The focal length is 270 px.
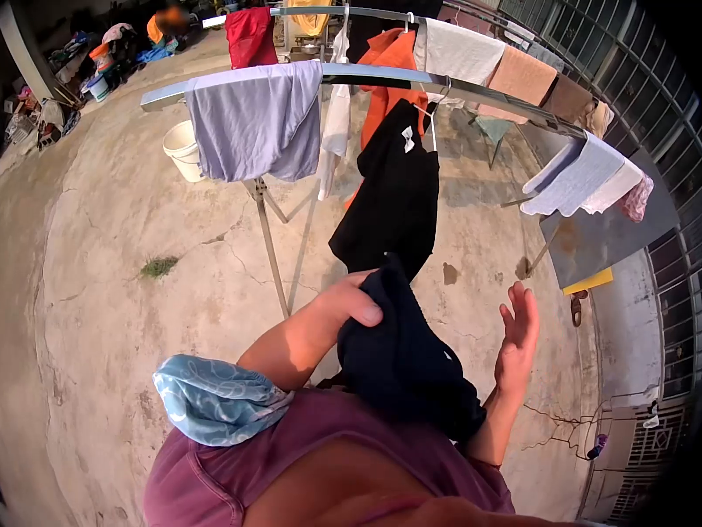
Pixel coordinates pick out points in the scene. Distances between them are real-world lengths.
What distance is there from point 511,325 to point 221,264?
144.1 cm

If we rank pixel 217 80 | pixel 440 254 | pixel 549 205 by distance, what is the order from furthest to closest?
pixel 440 254
pixel 549 205
pixel 217 80

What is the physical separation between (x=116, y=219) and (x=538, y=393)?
10.680 ft

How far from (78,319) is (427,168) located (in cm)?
221.6

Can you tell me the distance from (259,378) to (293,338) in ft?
0.243

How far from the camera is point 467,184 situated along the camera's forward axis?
6.108 feet

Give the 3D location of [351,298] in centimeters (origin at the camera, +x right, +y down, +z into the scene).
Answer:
(0.1, 2.9, 22.2)

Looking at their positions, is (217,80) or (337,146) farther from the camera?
(337,146)

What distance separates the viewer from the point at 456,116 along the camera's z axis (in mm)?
2114

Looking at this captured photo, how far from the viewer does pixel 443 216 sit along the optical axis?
5.687 feet

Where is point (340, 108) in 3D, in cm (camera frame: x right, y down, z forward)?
(-1.9, -42.2, 64.6)

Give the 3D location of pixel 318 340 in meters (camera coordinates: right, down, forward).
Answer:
(-0.036, 0.090, 0.303)

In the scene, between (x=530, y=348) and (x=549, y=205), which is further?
(x=549, y=205)

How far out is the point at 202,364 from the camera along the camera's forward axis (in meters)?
0.193

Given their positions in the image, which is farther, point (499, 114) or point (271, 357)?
point (499, 114)

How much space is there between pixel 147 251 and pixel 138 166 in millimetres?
870

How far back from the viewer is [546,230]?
69.54 inches

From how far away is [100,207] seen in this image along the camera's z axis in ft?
4.489

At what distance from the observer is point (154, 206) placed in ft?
4.835

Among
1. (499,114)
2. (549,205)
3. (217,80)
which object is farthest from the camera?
(499,114)

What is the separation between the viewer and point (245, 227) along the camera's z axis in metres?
1.521

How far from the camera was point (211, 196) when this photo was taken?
1562 millimetres

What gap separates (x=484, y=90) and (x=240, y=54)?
9.351ft
